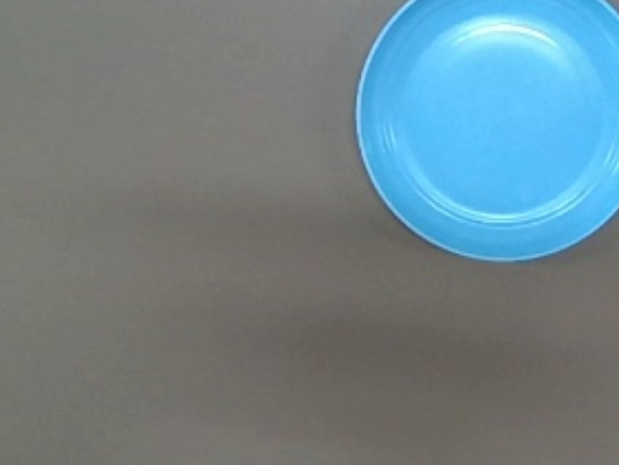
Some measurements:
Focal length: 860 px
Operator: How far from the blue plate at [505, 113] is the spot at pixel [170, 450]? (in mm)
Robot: Looks like 351 mm.
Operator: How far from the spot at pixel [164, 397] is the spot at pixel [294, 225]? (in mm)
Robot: Looks like 164 mm.
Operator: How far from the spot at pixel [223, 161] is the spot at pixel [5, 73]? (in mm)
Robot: Looks like 162 mm.
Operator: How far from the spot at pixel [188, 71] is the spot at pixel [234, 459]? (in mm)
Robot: Looks like 287 mm.
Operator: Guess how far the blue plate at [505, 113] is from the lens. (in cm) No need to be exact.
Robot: About 56 cm from the camera.
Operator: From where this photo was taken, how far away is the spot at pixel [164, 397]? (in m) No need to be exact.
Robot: That's 0.66 m.
